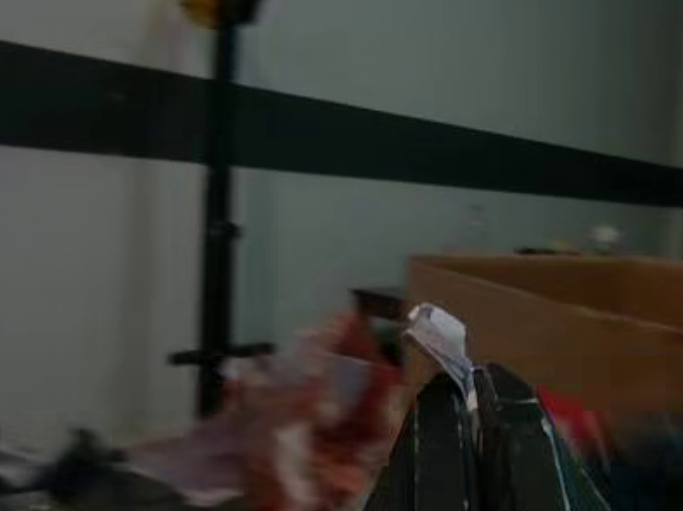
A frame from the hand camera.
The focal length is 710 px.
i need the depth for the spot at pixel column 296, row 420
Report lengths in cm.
I'd say 34.4 centimetres.

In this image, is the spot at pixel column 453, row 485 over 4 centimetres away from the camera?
yes

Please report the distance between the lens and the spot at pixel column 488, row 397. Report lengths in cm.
I'd say 9.1 centimetres.

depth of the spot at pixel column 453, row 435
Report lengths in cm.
About 8.5 centimetres.

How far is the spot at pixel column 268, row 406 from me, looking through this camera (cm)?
Maybe 35.3 centimetres.

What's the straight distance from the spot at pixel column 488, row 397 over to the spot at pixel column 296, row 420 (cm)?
Roughly 26.3 centimetres.

